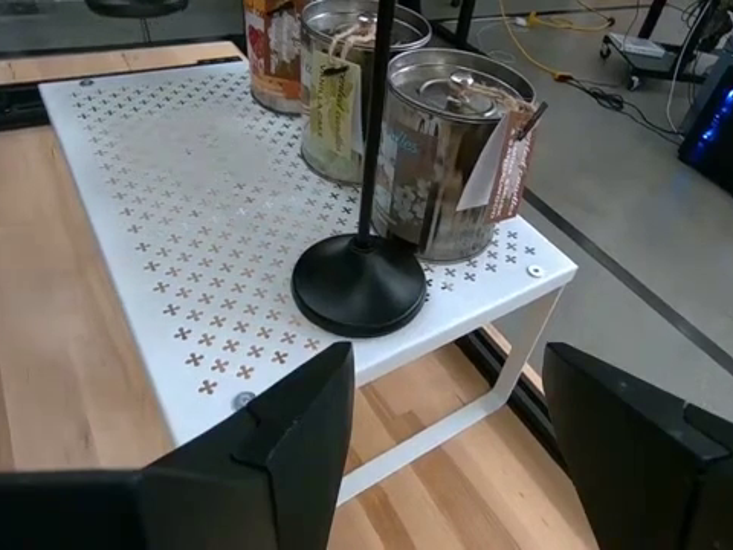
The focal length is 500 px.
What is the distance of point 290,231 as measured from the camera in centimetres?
28.6

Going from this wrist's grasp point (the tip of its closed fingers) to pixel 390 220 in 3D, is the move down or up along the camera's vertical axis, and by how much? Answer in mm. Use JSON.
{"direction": "up", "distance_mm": 48}

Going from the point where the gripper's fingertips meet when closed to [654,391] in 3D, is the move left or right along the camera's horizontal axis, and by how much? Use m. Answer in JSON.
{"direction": "right", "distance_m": 0.025}

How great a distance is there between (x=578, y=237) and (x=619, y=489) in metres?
2.082

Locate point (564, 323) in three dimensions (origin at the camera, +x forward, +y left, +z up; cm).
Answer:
(163.2, -67.7, -16.5)

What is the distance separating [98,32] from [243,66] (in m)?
3.014

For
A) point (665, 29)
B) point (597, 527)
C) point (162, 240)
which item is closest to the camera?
point (597, 527)

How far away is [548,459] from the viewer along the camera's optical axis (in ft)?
1.185

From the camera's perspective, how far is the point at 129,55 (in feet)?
2.513

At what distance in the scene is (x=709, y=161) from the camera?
7.807 feet

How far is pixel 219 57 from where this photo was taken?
782 mm

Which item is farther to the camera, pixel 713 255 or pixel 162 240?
pixel 713 255

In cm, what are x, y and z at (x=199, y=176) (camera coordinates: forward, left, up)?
(31.4, 10.2, 6.1)

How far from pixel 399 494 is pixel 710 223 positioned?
2407 mm

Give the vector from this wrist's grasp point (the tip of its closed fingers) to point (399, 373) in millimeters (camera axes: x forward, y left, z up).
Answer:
(300, -8, -63)

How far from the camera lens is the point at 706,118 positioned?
2338 millimetres

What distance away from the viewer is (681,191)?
90.66 inches

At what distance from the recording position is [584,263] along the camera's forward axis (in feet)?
6.091

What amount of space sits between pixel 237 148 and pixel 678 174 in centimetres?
271.2

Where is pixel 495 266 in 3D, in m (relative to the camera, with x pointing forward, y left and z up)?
(0.279, -0.075, 0.005)

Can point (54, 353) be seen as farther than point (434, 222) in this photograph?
Yes

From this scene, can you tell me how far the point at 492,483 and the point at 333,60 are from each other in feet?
0.971

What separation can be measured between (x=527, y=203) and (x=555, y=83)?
1455 millimetres

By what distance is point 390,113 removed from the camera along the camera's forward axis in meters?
0.235

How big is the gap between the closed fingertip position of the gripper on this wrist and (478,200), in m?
0.139

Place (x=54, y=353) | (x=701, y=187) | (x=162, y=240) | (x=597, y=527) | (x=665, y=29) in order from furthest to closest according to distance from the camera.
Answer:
1. (x=665, y=29)
2. (x=701, y=187)
3. (x=54, y=353)
4. (x=162, y=240)
5. (x=597, y=527)

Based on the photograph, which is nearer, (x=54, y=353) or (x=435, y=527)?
(x=435, y=527)
